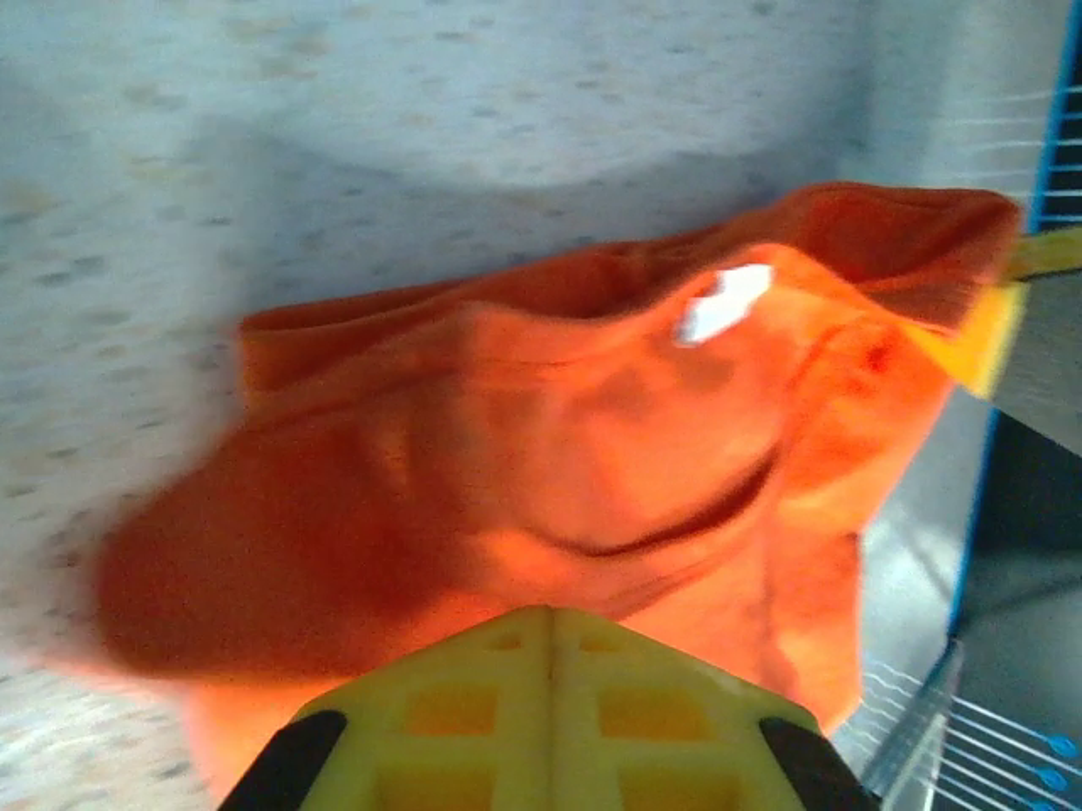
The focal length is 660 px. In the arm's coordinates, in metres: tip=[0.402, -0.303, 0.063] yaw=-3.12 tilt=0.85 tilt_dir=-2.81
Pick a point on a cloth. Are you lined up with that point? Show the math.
Cloth: pixel (452, 455)
Where the gripper would land, going straight down: (438, 583)
Gap right in the image ≈ 0.003 m
Gap up in the image ≈ 0.022 m
Image right, in the arm's axes = (cos(yaw), sin(yaw)) = (cos(-3.12), sin(-3.12)) = (-1.000, -0.022)
Image up, in the arm's axes = (-sin(yaw), cos(yaw)) = (0.022, -1.000)
Move = gap right × image right + gap up × image up = 0.003 × (-1.000, -0.022) + 0.022 × (0.022, -1.000) = (-0.003, -0.022) m
Goal = tip + move = (0.402, -0.303) + (-0.003, -0.022) = (0.399, -0.325) m
Distance to move = √((-0.003)² + (-0.022)²) = 0.022 m
Lined up (within 0.02 m)? 0.022 ≥ 0.02, so no
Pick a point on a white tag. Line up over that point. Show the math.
White tag: pixel (712, 313)
Where the gripper would land, going straight down: (438, 583)
Gap right in the image ≈ 0.073 m
Gap up in the image ≈ 0.039 m
Image right, in the arm's axes = (cos(yaw), sin(yaw)) = (cos(-3.12), sin(-3.12)) = (-1.000, -0.022)
Image up, in the arm's axes = (-sin(yaw), cos(yaw)) = (0.022, -1.000)
Move = gap right × image right + gap up × image up = 0.073 × (-1.000, -0.022) + 0.039 × (0.022, -1.000) = (-0.072, -0.041) m
Goal = tip + move = (0.402, -0.303) + (-0.072, -0.041) = (0.330, -0.344) m
Distance to move = √((-0.072)² + (-0.041)²) = 0.083 m
Lined up before moving (within 0.02 m)? 0.083 ≥ 0.02, so no
